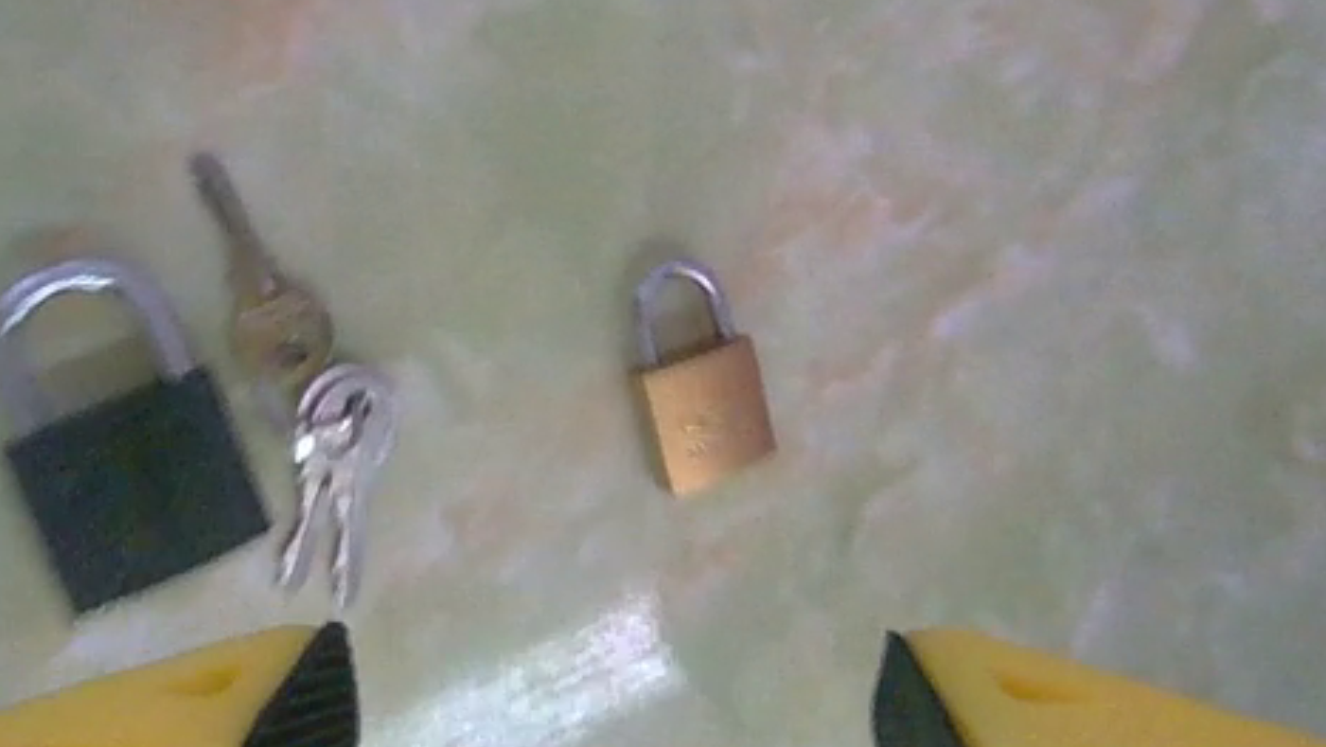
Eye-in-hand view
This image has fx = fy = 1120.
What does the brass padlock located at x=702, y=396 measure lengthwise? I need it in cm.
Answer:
4.3
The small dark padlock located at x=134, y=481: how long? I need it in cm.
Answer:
5.0
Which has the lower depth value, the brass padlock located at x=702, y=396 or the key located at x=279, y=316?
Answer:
key
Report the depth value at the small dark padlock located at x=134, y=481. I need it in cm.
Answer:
16.6
